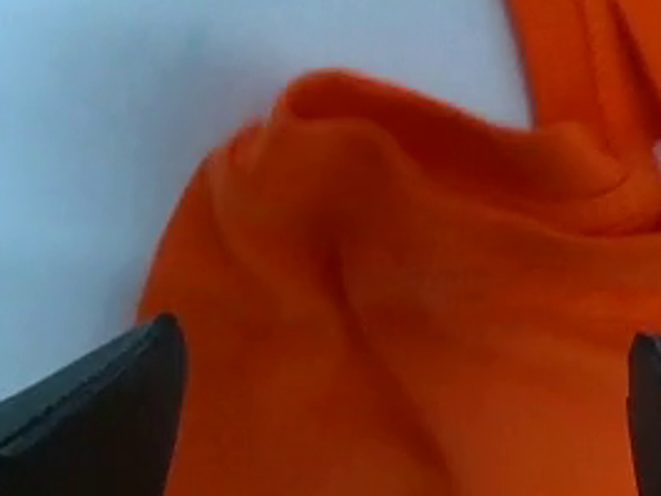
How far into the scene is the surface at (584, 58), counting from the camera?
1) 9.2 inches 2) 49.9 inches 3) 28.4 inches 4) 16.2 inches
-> 1
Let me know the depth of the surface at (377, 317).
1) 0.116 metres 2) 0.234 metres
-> 2
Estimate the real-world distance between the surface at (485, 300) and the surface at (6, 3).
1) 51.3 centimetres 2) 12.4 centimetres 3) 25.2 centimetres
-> 2
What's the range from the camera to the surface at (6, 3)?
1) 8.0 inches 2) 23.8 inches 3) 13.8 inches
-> 1
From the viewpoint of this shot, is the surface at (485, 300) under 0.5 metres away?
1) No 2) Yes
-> 2
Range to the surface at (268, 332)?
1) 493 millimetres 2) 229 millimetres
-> 2
